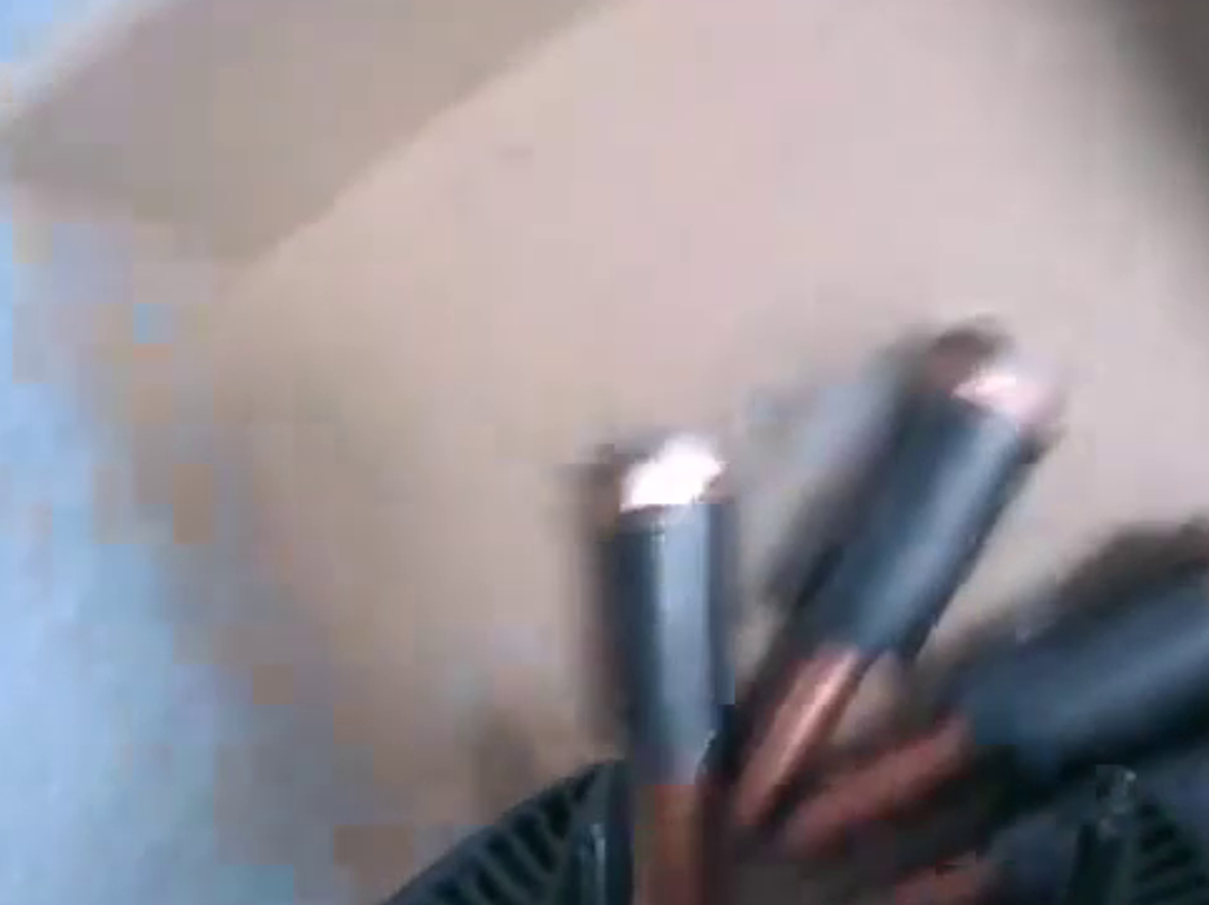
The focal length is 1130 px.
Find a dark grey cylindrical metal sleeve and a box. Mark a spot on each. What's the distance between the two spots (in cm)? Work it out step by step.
Dark grey cylindrical metal sleeve: pixel (670, 557), depth ≈ 14.8 cm
Box: pixel (385, 246), depth ≈ 17.3 cm
Gap in the image plane ≈ 6.5 cm
Depth gap = 17.3 - 14.8 = 2.5 cm
Straight-line distance = sqrt(gap in the image plane^2 + depth gap^2) = sqrt(6.5^2 + 2.5^2) = 7.0 cm
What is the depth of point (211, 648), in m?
0.191
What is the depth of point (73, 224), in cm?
15.1
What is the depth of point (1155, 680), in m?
0.130
